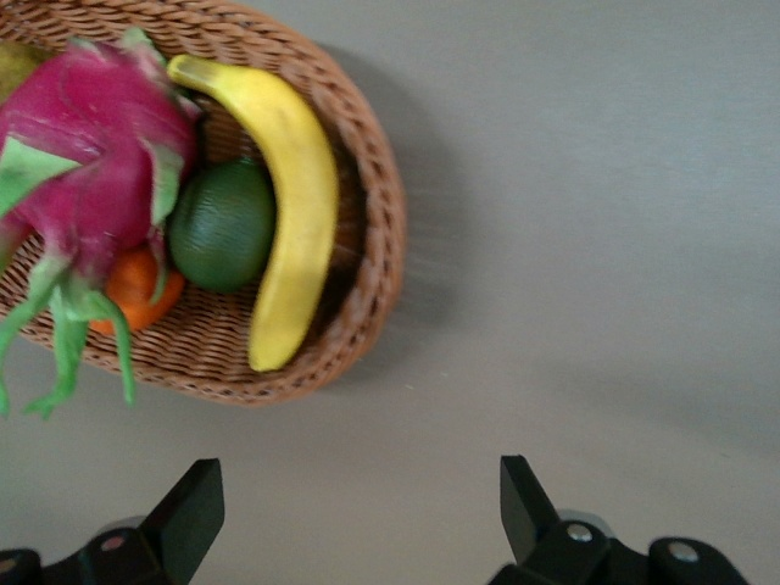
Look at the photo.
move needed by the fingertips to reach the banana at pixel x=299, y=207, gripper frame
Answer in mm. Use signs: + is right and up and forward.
[-43, 97, 128]
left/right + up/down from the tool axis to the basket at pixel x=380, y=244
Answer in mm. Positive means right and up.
[5, 76]
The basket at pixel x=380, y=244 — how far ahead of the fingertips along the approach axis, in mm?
111
